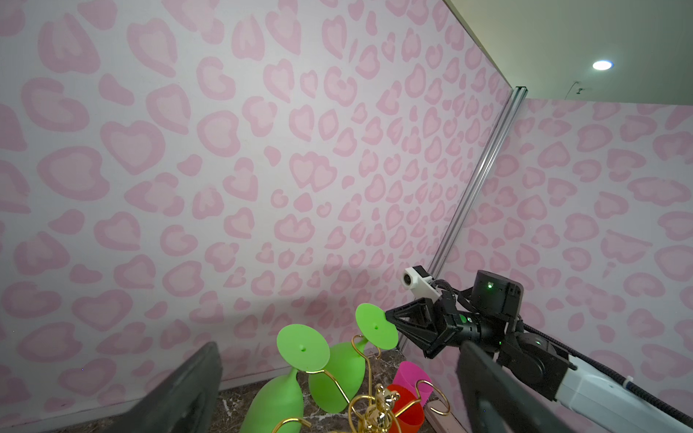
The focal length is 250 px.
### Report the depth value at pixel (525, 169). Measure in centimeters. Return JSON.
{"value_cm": 79.4}

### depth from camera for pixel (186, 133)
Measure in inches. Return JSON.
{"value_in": 15.1}

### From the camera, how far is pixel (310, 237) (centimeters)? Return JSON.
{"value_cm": 59.2}

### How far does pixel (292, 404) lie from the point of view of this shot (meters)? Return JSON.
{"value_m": 0.338}

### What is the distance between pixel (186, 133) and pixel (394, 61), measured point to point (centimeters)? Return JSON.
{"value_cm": 45.3}

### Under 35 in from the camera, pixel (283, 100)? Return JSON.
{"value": true}

